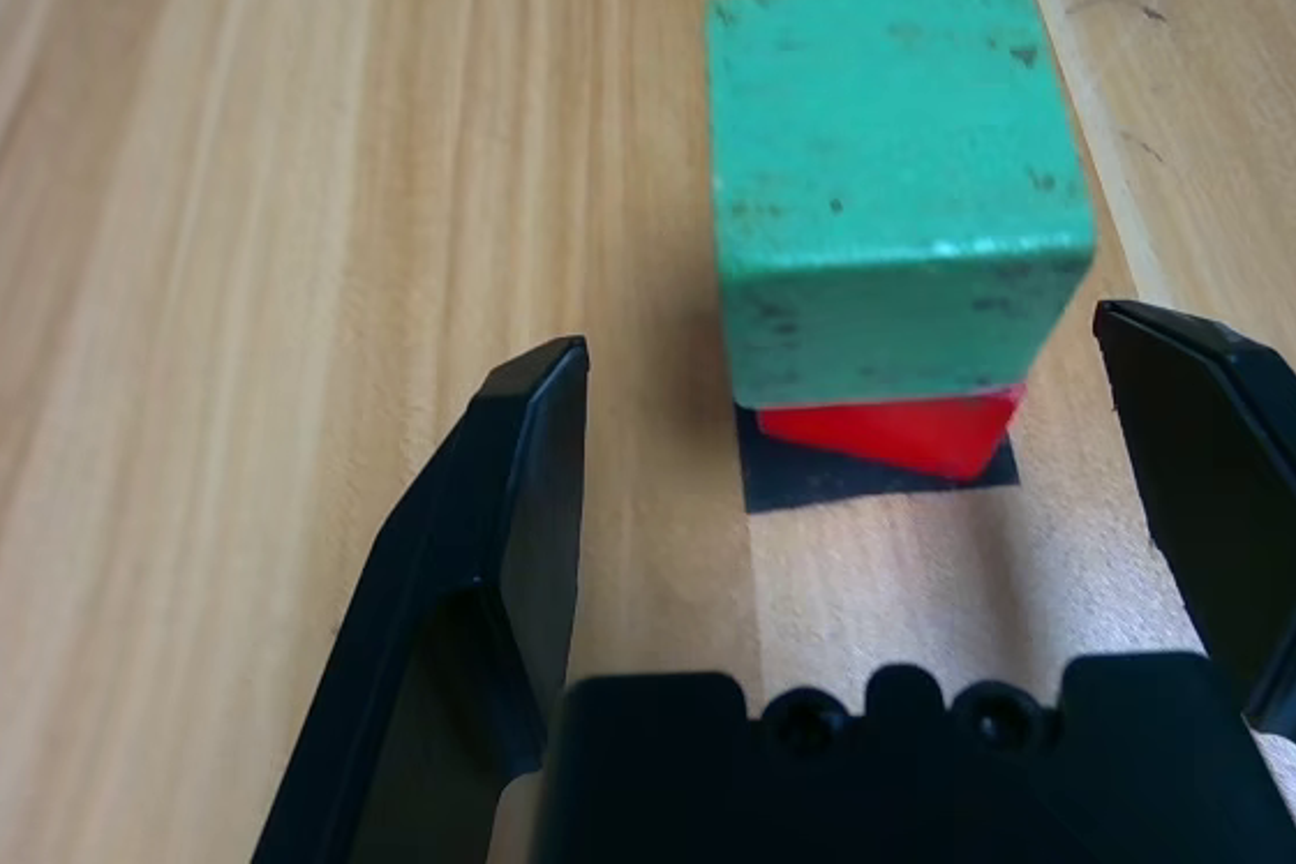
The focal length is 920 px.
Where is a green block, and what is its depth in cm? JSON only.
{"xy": [895, 181], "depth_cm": 10.3}
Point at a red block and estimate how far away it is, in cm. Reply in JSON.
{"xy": [892, 430], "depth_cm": 15.0}
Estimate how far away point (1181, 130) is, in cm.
19.8
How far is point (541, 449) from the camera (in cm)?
9.8
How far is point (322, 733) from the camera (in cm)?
6.5
